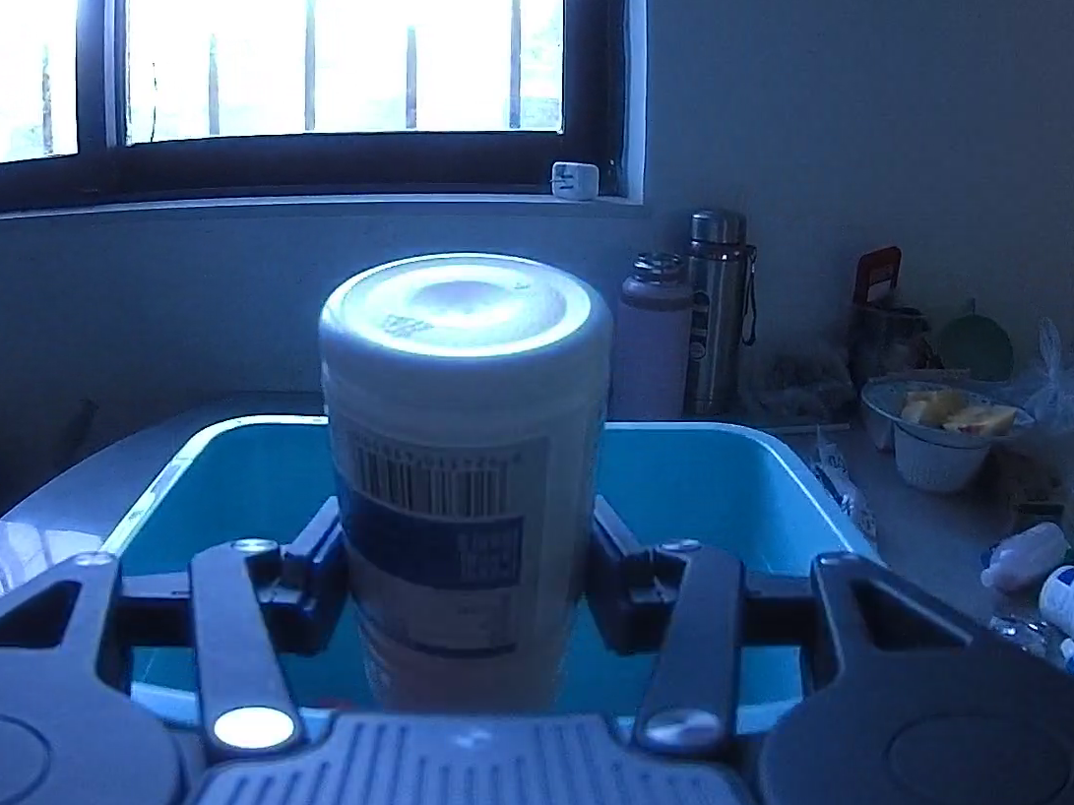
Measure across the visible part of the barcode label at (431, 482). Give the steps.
True size: about 2.1 cm
Edges: (354, 471), (509, 493)
Size in the image = sqrt((509 - 354)^2 + (493 - 471)^2) = 157 px
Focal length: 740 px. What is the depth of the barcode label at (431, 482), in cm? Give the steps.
Distance = focal length * true size / size in the image = 740 * 2.1 / 157 = 9.9 cm
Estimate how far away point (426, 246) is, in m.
0.854
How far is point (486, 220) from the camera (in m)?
0.846
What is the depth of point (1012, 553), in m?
0.459
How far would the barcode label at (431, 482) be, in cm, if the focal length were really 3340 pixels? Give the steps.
Distance = focal length * true size / size in the image = 3340 * 2.1 / 157 = 44.7 cm
